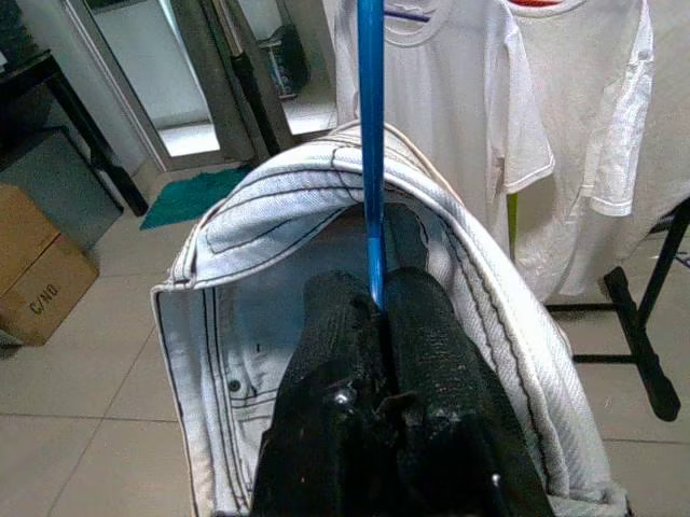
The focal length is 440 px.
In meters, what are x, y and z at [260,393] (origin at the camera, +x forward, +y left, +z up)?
(0.147, 0.028, -0.047)

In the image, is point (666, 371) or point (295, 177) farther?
point (666, 371)

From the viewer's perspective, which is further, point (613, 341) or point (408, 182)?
point (613, 341)

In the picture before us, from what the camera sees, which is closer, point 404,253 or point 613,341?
point 404,253

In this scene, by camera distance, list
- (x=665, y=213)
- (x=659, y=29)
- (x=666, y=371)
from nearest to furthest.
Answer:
(x=659, y=29), (x=665, y=213), (x=666, y=371)

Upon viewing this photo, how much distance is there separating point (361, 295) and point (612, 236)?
0.755m

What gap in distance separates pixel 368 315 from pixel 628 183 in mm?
575

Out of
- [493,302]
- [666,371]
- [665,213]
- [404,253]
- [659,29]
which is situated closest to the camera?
[493,302]

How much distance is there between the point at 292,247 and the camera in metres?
0.116

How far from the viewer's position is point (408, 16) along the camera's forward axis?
587 millimetres

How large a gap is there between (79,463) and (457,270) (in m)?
1.250

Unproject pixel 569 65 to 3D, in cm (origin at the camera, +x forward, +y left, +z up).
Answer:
(52.2, -27.3, 22.8)

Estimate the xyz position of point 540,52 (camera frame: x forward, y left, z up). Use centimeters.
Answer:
(51.7, -23.5, 24.1)

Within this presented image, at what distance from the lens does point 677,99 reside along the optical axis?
530 millimetres

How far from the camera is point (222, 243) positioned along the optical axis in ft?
0.389

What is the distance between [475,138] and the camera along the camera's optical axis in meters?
0.611

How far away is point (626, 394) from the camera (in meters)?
0.867

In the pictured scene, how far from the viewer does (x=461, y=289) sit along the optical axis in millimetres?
116

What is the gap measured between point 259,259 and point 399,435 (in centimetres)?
7.0

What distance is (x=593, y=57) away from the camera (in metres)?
0.508

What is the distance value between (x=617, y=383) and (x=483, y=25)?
2.511ft

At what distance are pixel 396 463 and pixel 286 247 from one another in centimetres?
6.9

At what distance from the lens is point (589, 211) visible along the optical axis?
25.23 inches
